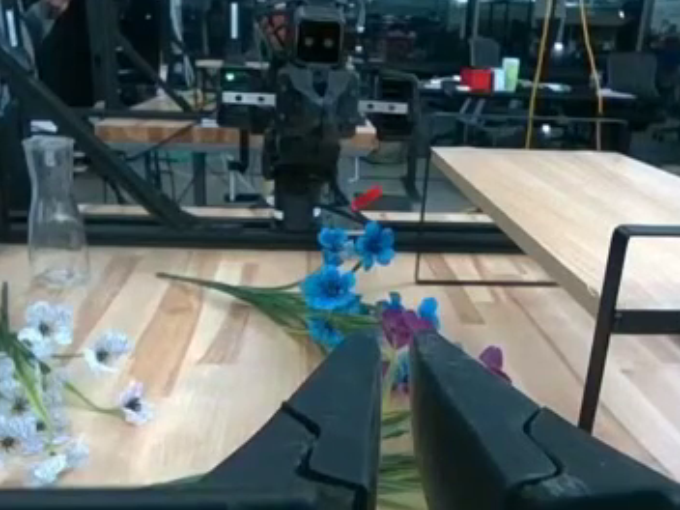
[request] Tell me by how much the surface at <449, 62> is farther from the camera than the surface at <271, 354>. Answer in cm.
[reply] Around 417.9 cm, I think.
[request] How far off is the surface at <45, 87> from the surface at <449, 62> (cm)?
[reply] My estimate is 434.3 cm.
[request] which one is more distant the surface at <362, 445> or the surface at <597, 159>
[reply] The surface at <597, 159> is further away.
[request] Please identify which of the surface at <45, 87> and the surface at <422, 53> is nearest the camera.
[reply] I'd say the surface at <45, 87>.
